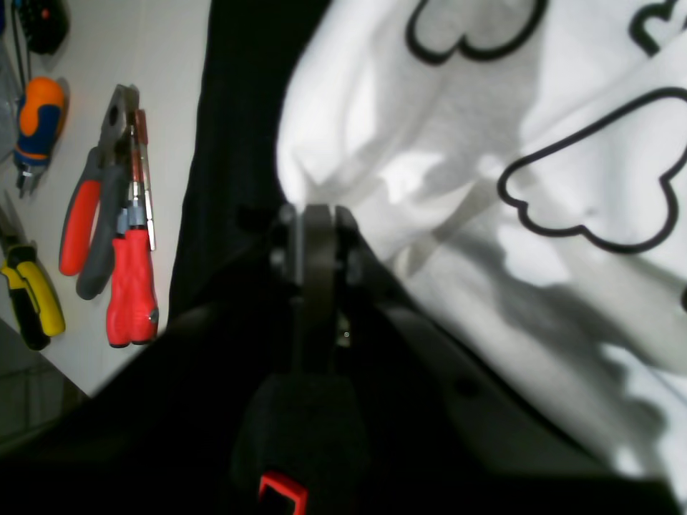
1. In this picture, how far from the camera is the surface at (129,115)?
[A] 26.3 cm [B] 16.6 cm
A
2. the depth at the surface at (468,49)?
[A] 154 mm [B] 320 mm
A
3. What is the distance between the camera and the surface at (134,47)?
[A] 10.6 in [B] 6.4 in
A
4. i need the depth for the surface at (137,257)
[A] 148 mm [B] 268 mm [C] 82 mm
B
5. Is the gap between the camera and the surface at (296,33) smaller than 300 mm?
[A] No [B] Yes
B
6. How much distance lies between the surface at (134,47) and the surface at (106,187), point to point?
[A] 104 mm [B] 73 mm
A
